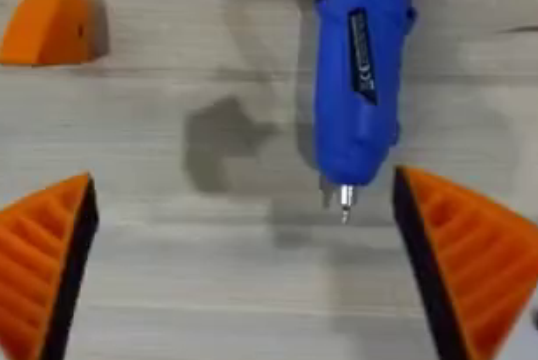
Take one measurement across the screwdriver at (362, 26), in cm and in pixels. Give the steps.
True size: about 5.0 cm
Edges: (317, 26), (410, 28)
Size in pixels = sqrt((410 - 317)^2 + (28 - 26)^2) = 93 px
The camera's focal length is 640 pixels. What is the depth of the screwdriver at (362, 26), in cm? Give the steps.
Depth = focal length * true size / size in pixels = 640 * 5.0 / 93 = 34.4 cm
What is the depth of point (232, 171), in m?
0.394
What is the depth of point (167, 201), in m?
0.400
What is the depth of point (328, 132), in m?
0.346
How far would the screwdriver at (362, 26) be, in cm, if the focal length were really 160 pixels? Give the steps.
Depth = focal length * true size / size in pixels = 160 * 5.0 / 93 = 8.6 cm
